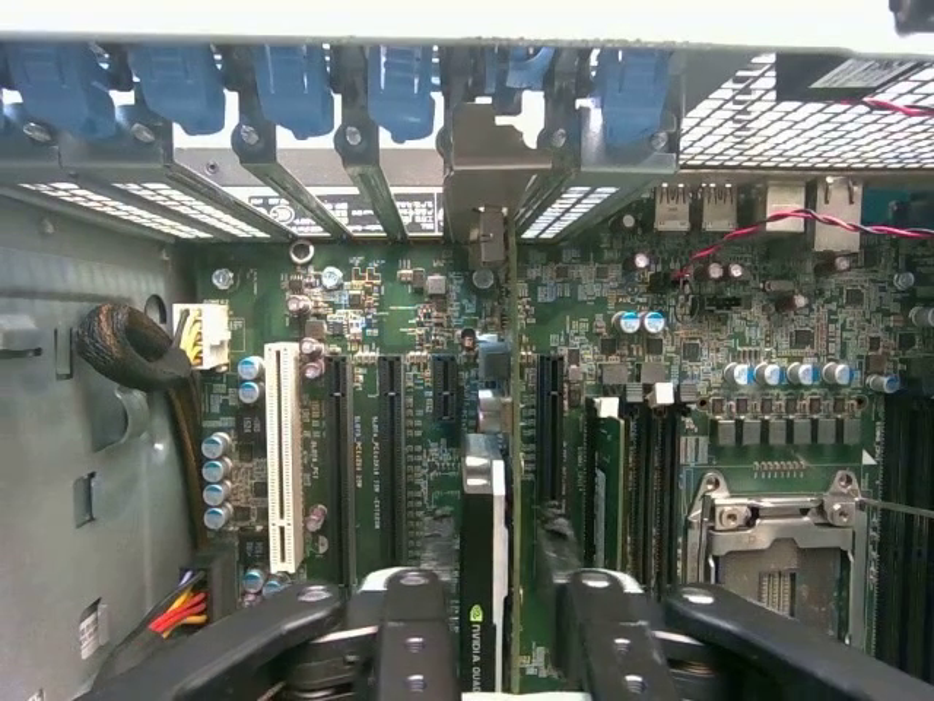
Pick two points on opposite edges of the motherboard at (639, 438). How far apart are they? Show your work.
Physical size ~ 27.1 cm
Opposite edges: (205, 487), (882, 412)
Apparent size = sqrt((882 - 205)**2 + (487 - 412)**2) = 681 px
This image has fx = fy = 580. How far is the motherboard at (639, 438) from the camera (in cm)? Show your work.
Depth = focal length * physical size / apparent size = 580 * 27.1 / 681 = 23.1 cm
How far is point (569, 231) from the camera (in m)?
0.198
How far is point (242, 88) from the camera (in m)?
0.109
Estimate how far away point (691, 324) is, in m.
0.227
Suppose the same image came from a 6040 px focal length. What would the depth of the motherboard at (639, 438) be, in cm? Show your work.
Depth = focal length * physical size / apparent size = 6040 * 27.1 / 681 = 240.4 cm
